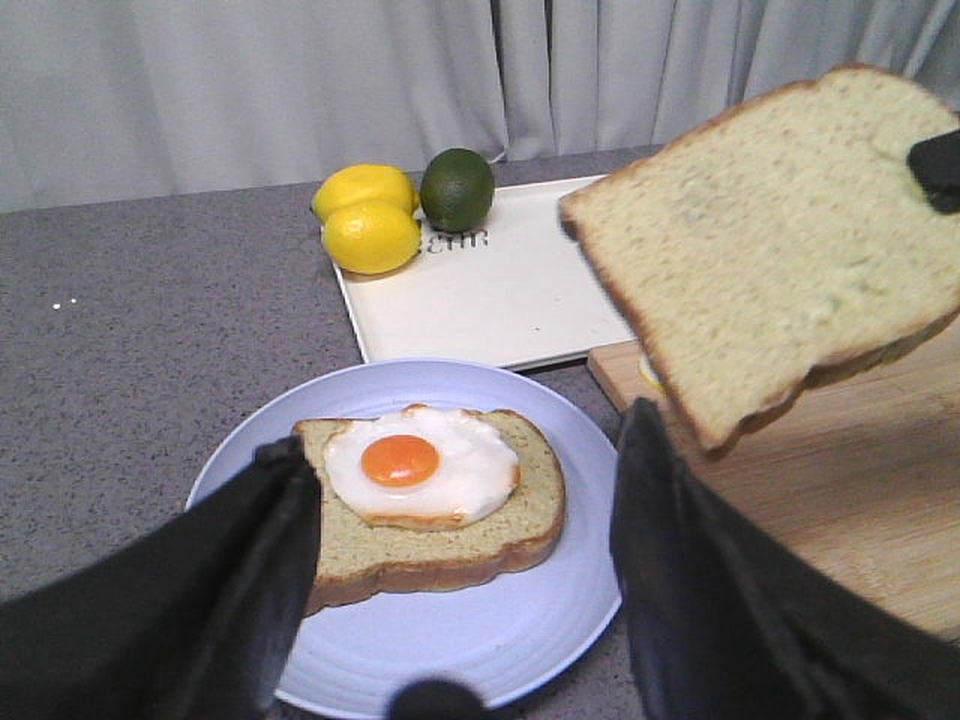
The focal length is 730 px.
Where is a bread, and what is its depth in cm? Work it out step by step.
Position in the image: (774, 255)
Edges: (635, 329), (913, 177)
Apparent span = sqrt((913 - 635)**2 + (329 - 177)**2) = 317 px
Physical span ~ 11.1 cm
Depth = focal length * physical span / apparent span = 730 * 11.1 / 317 = 25.6 cm
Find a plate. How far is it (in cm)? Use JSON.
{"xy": [501, 636], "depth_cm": 34.3}
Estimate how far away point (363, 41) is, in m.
0.691
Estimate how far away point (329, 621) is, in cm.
34.5
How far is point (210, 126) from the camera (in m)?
0.696
